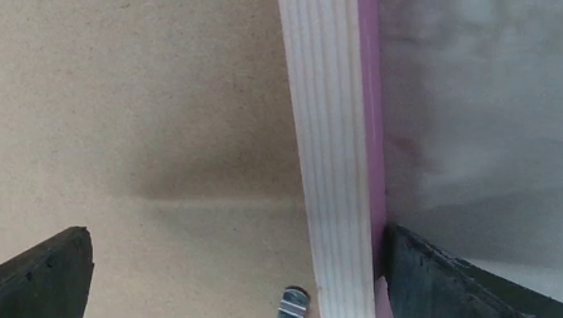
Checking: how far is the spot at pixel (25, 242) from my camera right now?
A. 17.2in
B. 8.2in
B. 8.2in
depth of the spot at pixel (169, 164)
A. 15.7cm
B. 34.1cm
A. 15.7cm
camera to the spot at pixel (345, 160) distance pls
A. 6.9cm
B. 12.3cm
B. 12.3cm
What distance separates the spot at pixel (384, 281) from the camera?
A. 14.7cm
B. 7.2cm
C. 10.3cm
A. 14.7cm
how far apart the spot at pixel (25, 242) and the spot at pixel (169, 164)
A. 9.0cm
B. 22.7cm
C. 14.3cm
A. 9.0cm
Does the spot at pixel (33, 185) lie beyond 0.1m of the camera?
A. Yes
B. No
A. Yes
